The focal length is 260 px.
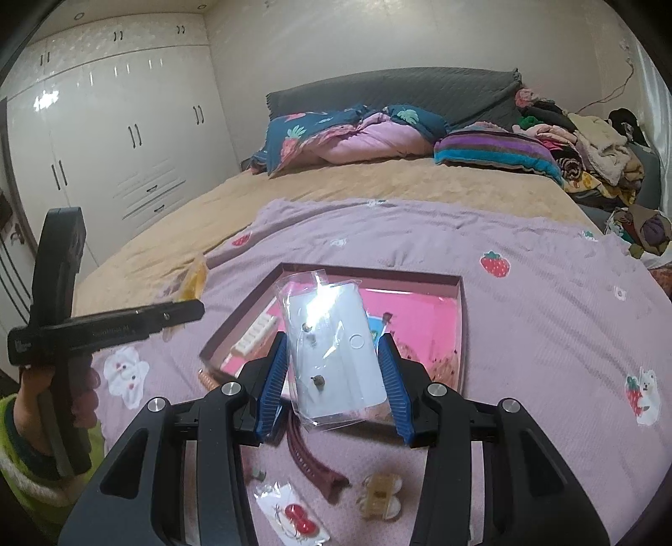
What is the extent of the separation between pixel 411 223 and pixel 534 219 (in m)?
0.339

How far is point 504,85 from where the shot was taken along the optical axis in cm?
116.4

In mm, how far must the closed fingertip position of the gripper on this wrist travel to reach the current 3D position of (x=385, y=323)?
225

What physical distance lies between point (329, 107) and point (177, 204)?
5.412 feet

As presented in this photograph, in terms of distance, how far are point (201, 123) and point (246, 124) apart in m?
0.505

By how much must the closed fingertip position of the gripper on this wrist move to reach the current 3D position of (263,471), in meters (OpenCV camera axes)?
(-0.071, 0.160, 0.068)

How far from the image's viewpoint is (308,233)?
592mm

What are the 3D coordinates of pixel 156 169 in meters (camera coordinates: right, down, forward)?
(-1.622, -0.972, 1.806)

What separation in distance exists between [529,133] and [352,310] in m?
1.691

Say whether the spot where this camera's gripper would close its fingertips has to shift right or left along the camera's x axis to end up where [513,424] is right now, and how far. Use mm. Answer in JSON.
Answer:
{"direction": "right", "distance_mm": 50}

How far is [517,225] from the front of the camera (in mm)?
488

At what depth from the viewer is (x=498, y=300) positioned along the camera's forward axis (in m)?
0.328

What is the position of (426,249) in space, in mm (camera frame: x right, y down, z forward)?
(177, -51, 467)

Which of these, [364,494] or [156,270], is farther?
[156,270]

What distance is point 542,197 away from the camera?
24.16 inches

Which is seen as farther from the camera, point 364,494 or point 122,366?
point 122,366

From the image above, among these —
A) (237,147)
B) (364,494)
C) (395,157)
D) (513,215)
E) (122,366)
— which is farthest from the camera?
(237,147)

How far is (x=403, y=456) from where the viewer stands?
0.634 feet

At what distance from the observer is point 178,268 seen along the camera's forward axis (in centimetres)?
62.6

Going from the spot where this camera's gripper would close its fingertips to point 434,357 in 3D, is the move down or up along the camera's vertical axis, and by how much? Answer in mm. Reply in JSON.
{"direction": "down", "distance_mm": 60}

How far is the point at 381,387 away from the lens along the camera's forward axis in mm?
102

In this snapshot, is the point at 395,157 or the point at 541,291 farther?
the point at 395,157

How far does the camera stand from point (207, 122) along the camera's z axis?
85.85 inches

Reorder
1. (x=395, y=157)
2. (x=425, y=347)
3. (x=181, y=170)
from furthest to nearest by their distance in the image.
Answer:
(x=181, y=170) > (x=395, y=157) > (x=425, y=347)

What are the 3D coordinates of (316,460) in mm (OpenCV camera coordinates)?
(-15, 167, 189)

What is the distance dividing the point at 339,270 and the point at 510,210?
529 millimetres

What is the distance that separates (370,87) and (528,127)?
1.205 meters
